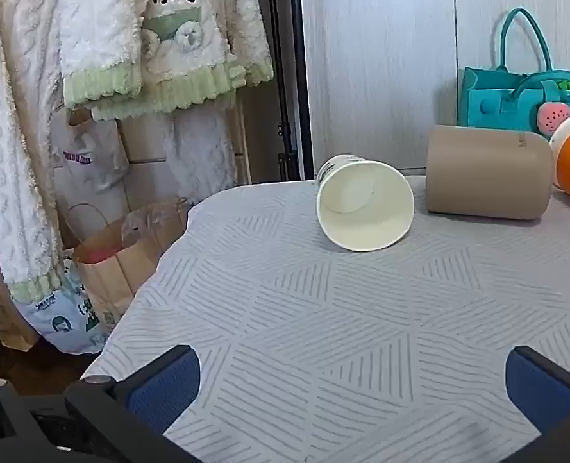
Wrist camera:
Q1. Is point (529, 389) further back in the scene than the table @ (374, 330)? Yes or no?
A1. No

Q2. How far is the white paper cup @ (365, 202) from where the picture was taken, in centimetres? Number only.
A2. 35.2

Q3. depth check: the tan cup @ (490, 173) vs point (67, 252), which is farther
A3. point (67, 252)

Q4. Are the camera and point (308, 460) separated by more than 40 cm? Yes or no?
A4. No

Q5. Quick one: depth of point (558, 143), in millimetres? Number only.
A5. 390

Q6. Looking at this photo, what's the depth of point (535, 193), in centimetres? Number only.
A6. 34.4

